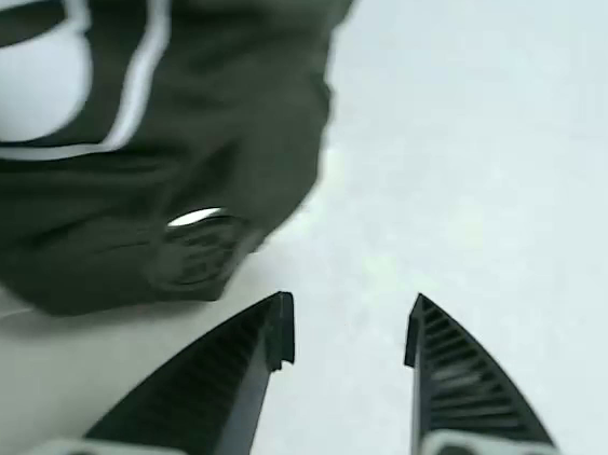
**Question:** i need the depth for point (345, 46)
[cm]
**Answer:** 24.5 cm or so.

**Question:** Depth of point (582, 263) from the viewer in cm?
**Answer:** Depth: 22.7 cm.

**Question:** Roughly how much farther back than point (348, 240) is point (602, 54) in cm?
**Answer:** Approximately 9.6 cm.

